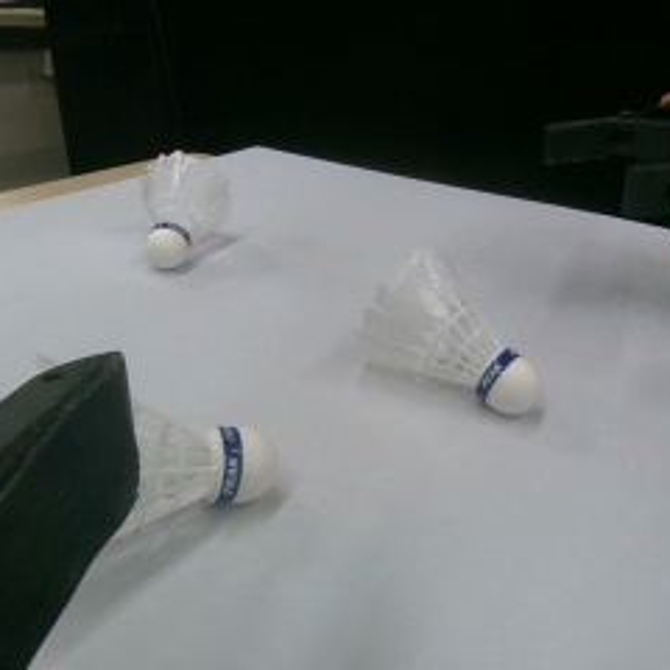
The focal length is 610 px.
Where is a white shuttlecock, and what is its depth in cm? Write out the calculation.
Position in the image: (185, 185)
Opposite edges: (150, 212), (228, 207)
Span in pixels = sqrt((228 - 150)^2 + (212 - 207)^2) = 78 px
True span: about 5.1 cm
Distance from the camera = focal length * true span / span in pixels = 610 * 5.1 / 78 = 39.9 cm
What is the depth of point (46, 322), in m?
0.310
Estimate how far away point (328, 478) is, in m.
0.223
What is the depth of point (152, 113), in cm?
130.6
